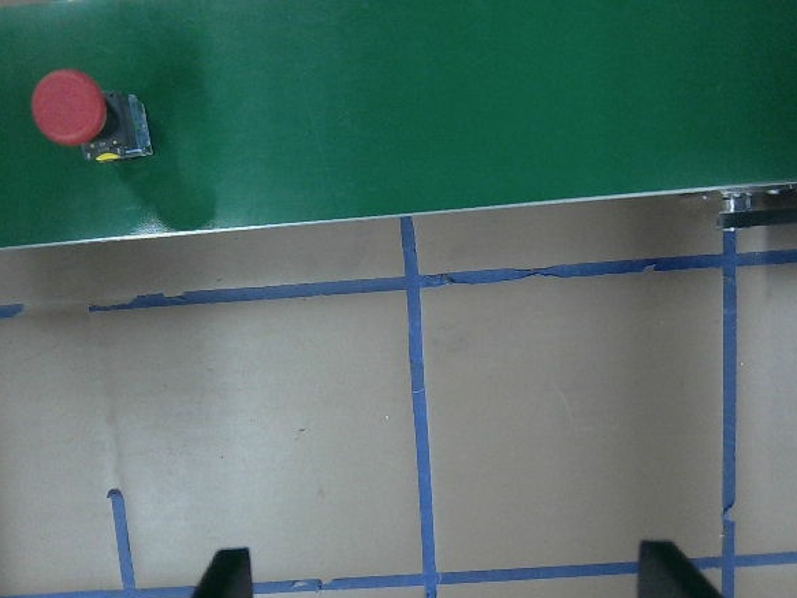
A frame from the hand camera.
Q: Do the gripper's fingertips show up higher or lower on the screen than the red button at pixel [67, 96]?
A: lower
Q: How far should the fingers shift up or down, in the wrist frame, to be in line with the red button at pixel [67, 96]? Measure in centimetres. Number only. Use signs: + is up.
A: 16.2
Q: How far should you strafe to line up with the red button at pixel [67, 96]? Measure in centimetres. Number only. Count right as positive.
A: -19.0
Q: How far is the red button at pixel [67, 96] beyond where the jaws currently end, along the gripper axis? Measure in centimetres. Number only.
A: 20.2
